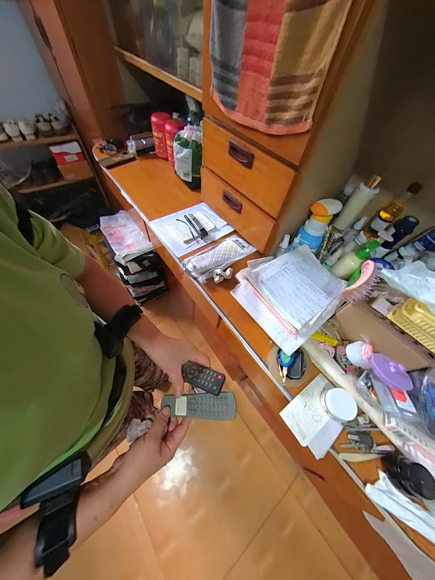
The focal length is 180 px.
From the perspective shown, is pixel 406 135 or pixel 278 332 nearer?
pixel 278 332

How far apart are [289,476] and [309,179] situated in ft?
4.33

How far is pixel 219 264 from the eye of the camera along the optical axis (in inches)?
23.27

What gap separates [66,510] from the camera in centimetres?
24.1

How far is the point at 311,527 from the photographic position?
83.6 cm

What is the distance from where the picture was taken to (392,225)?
53.7 cm

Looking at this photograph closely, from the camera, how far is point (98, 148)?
1.02m

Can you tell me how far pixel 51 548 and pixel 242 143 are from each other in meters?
0.84

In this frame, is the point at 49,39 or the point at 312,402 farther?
the point at 49,39

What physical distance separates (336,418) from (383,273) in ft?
1.04

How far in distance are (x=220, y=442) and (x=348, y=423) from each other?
2.755ft

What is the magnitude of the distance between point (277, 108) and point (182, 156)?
563 millimetres

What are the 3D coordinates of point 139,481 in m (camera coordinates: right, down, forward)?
(-0.115, 0.284, 0.274)

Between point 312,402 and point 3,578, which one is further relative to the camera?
point 312,402

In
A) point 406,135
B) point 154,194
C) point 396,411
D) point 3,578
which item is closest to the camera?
point 3,578

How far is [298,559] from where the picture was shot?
0.77 m

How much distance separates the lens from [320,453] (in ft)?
1.20

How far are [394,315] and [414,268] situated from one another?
0.478 feet

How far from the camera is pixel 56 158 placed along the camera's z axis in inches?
62.11

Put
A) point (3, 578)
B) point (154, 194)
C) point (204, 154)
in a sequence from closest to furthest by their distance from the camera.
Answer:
point (3, 578)
point (204, 154)
point (154, 194)

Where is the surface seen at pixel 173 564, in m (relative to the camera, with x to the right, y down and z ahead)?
(-0.185, 1.148, 0.771)

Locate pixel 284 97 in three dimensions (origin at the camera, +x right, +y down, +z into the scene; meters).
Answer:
(0.132, -0.381, 0.366)

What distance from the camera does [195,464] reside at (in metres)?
0.95
